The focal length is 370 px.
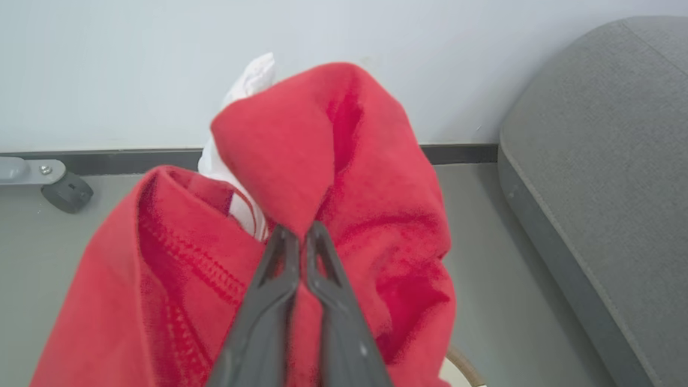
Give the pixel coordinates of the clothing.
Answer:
(342,180)

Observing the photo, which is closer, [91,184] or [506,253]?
[91,184]

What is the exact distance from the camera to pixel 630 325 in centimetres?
44.0

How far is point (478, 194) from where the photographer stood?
28.00 inches

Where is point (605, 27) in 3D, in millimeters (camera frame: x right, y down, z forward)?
(335, -214, 516)

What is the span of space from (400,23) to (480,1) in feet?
0.345

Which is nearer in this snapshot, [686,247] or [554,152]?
[686,247]

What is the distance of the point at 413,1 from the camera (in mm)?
484

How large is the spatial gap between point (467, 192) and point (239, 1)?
1.643 feet

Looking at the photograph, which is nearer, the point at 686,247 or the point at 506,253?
the point at 686,247

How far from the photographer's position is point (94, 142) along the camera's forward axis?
0.513m

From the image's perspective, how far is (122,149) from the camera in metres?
0.536

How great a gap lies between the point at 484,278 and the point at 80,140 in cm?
65.2

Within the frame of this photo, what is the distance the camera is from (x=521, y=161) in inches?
23.28

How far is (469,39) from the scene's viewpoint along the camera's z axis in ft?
1.789

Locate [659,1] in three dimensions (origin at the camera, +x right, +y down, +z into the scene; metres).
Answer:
(0.444, -0.270, 0.565)

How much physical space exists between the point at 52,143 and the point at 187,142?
0.648 feet

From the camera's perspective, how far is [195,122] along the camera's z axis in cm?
53.5
